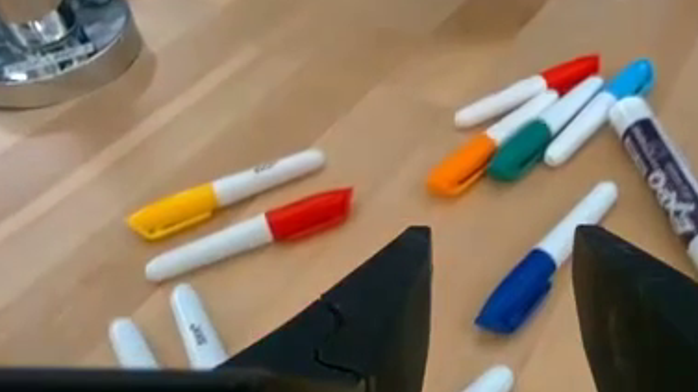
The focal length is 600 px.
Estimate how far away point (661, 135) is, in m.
0.26
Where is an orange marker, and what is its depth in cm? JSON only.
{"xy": [458, 172], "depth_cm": 26.5}
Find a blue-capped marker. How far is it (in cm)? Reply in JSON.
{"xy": [524, 287], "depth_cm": 21.8}
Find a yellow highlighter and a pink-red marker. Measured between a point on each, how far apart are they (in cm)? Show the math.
Yellow highlighter: at (187, 208), depth ~ 26.0 cm
Pink-red marker: at (302, 219), depth ~ 25.1 cm
Difference in the image plane ~ 5.2 cm
Depth difference = 26.0 - 25.1 = 0.9 cm
Straight-line distance = sqrt(difference in the image plane**2 + depth difference**2) = sqrt(5.2**2 + 0.9**2) = 5.3 cm
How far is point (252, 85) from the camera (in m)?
0.34
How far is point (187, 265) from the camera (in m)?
0.24
